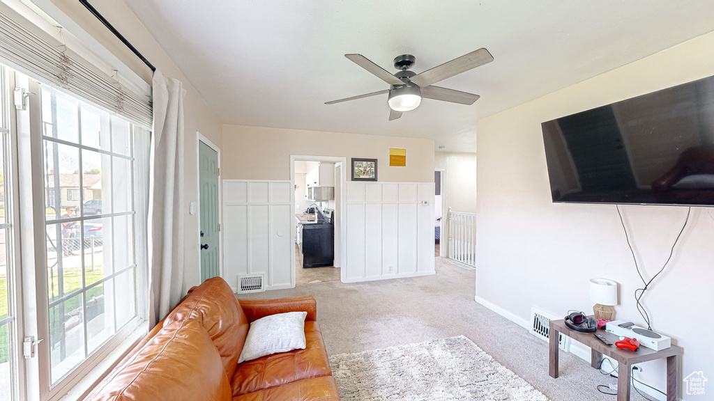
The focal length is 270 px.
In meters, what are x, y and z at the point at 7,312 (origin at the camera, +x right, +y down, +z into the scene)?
(-1.11, 0.36, 0.85)

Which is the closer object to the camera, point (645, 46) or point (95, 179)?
point (95, 179)

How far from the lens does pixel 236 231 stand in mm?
3936

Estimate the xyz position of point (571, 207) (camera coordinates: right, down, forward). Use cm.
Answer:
(197, 7, 245)

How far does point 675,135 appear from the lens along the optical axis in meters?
1.57

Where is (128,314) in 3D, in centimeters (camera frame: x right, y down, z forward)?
(-133, 66, 155)

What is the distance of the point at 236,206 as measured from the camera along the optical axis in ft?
12.9

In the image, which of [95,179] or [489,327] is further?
[489,327]

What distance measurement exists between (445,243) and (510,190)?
3260 mm

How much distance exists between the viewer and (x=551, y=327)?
2105 millimetres

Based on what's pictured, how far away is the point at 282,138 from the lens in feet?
13.3

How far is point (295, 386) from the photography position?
1414 millimetres

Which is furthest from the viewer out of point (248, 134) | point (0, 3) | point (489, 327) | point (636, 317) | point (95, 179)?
point (248, 134)

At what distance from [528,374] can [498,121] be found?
8.55 feet

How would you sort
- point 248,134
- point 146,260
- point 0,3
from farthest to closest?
point 248,134 → point 146,260 → point 0,3

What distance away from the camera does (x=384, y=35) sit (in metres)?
1.66

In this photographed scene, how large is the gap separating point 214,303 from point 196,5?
1683mm

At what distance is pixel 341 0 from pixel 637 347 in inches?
106

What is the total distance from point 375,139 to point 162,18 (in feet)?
10.9

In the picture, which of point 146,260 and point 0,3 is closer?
point 0,3

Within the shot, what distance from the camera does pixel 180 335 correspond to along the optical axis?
1.20 metres

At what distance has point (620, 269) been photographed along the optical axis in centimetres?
211

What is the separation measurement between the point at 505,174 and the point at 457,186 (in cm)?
324
